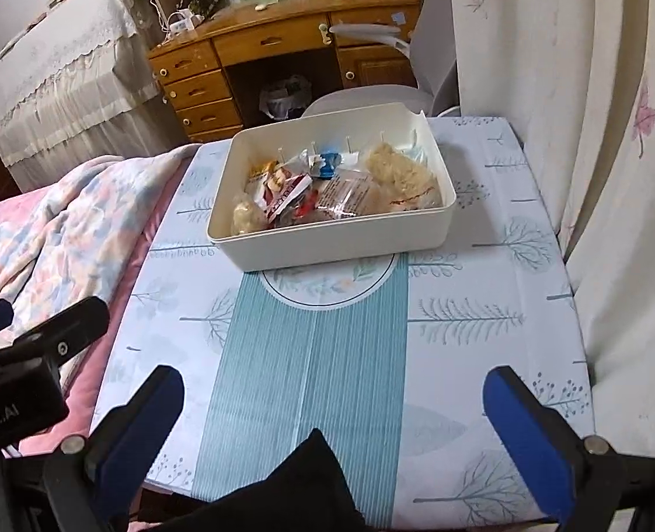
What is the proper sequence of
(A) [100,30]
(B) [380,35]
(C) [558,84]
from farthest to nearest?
(A) [100,30] > (B) [380,35] > (C) [558,84]

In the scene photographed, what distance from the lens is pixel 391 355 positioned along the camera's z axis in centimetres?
38.1

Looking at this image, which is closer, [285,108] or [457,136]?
[457,136]

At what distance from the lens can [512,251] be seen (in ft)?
1.38

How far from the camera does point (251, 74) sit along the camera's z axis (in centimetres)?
150.8

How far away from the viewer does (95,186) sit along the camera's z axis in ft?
3.16

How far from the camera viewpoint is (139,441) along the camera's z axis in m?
0.08

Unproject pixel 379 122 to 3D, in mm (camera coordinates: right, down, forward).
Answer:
(82, -231, 536)

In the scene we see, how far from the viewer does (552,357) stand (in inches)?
13.12

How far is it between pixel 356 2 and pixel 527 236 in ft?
3.55

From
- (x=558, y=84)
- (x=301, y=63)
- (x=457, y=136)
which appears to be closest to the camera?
(x=558, y=84)

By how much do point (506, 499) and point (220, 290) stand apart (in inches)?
17.18

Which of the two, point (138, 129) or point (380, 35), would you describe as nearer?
point (380, 35)

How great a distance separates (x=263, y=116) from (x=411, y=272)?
150.4cm

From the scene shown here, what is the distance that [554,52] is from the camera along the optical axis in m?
0.30

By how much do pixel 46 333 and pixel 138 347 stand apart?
40.4cm

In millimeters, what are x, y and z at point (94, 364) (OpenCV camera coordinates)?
(-495, 210, 618)

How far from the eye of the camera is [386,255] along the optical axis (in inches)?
17.95

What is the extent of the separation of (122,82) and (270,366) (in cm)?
152.5

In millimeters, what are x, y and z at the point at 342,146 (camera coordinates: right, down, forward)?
(25, -201, 575)

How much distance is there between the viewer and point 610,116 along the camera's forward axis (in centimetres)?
22.9

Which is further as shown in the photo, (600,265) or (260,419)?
(260,419)

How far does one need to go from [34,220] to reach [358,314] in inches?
46.85
